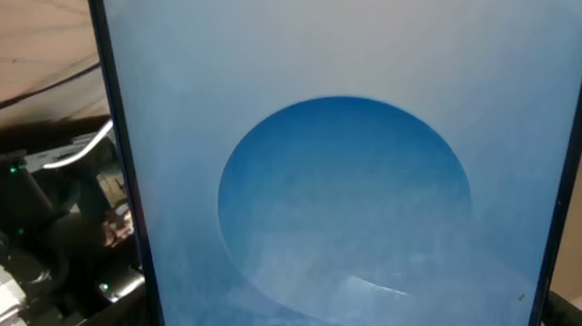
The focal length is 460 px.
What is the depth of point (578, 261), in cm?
92.6
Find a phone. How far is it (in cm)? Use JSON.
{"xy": [351, 45], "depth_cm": 6.7}
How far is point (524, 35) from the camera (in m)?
0.066
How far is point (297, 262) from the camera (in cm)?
8.1
